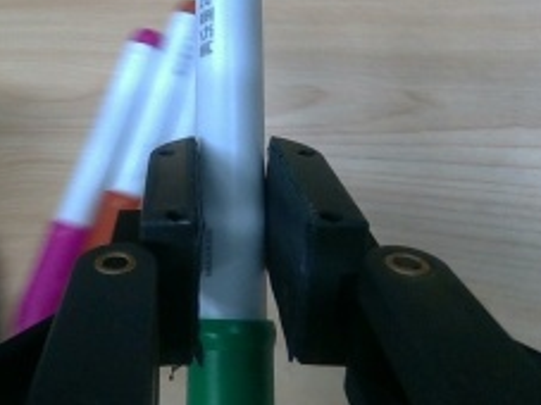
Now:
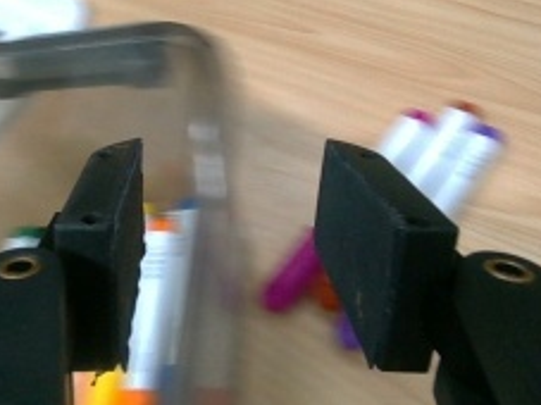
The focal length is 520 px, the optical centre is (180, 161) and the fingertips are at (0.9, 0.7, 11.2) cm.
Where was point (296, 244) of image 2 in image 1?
[44, 245]
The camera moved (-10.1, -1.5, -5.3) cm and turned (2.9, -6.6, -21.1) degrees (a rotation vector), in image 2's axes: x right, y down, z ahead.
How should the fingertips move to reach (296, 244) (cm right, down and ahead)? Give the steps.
In image 1: (44, 245)
Lens distortion: small
Without the rotation = (44, 245) rotated by (-2.9, 6.6, 21.1) degrees = (79, 226)
Parallax in x = 79 - 296 = -217 px
Pixels from centre = 79 - 180 = -101 px
Depth = (focal length * move right - pixels from centre * move ahead) / parallax = (520 * (-10.1) - (-101) * (-5.3)) / (-217) = (-5252 - 535.3) / (-217) = -5787.3 / (-217) = 26.7 cm
Right of the camera = (x - centre x) * depth / focal length = (296 - 180) * 26.7 / 520 = 6.0 cm
Down from the camera = (y - centre y) * depth / focal length = (244 - 161) * 26.7 / 520 = 4.3 cm
From the fingertips = (right, down, depth) - fingertips = (6.0, 4.3, 26.7) - (0.9, 0.7, 11.2) = (5.1, 3.6, 15.5) cm
Would closing now pinch that exact spot? no
